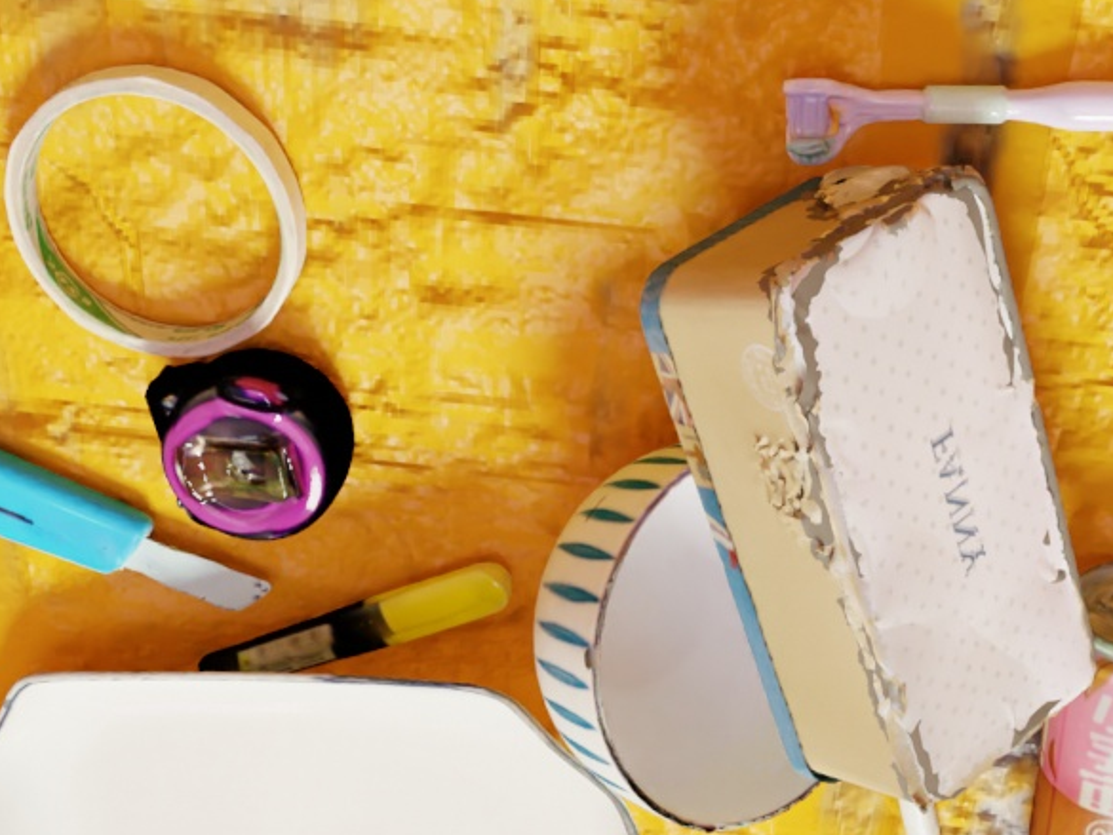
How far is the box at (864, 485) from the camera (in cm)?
49.3
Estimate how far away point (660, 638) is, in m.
0.50
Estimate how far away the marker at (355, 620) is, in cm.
59.2
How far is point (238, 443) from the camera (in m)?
0.52
